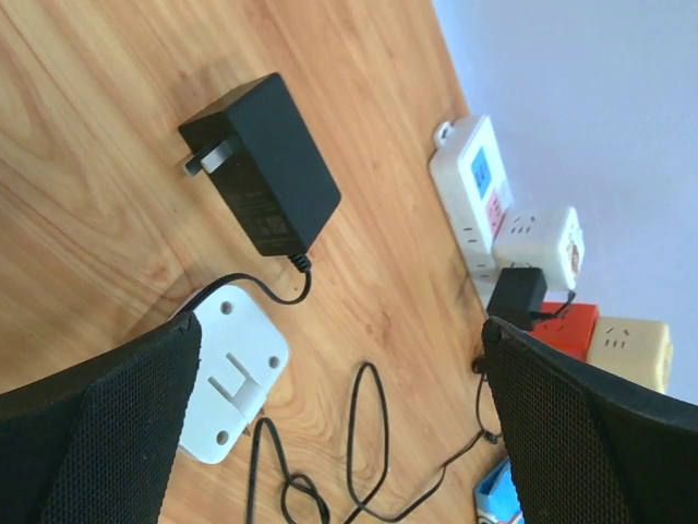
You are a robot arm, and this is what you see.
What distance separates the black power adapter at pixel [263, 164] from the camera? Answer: 20.1 cm
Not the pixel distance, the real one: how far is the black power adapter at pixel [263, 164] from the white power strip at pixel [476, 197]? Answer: 23.0 cm
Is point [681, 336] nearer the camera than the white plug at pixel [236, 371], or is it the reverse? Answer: the white plug at pixel [236, 371]
